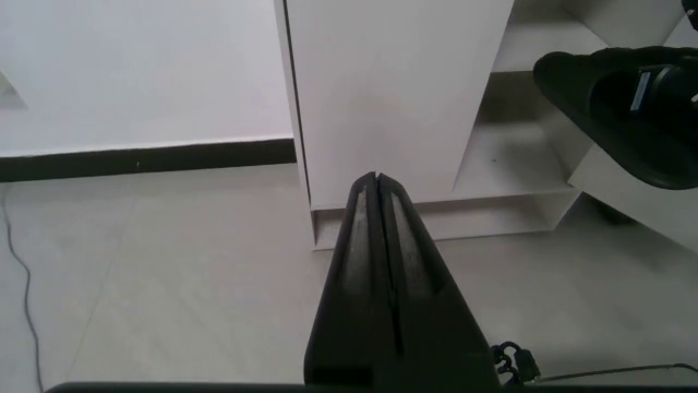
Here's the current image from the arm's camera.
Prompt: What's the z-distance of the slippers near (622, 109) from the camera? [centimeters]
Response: about 38.0cm

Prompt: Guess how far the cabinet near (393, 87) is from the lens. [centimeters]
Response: about 48.1cm

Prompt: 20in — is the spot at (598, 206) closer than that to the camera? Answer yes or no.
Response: no

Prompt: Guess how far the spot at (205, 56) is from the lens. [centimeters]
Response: about 70.1cm

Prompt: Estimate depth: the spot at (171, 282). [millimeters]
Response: about 720mm

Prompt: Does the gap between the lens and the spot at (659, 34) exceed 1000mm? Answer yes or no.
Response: no

